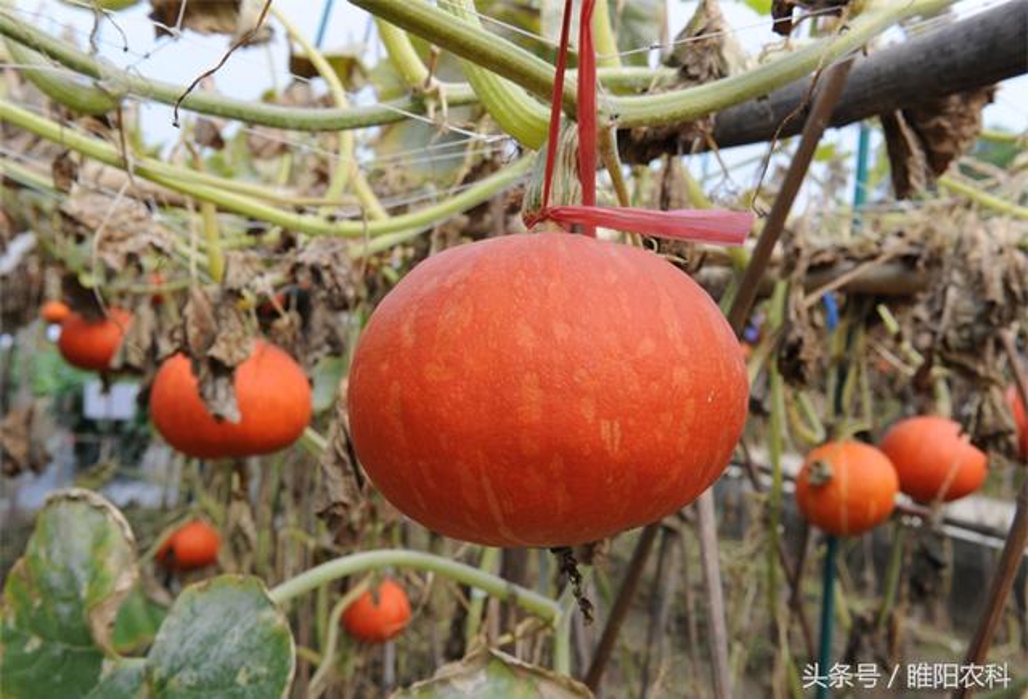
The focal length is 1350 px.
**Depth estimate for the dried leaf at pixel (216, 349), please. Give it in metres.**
1.177m

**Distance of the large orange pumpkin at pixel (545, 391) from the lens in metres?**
0.703m

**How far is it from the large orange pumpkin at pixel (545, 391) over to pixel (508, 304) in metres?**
0.050m

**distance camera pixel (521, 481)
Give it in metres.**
0.706m

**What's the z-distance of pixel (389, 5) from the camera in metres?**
0.712m

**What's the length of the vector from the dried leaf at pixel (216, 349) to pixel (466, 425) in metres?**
0.526m

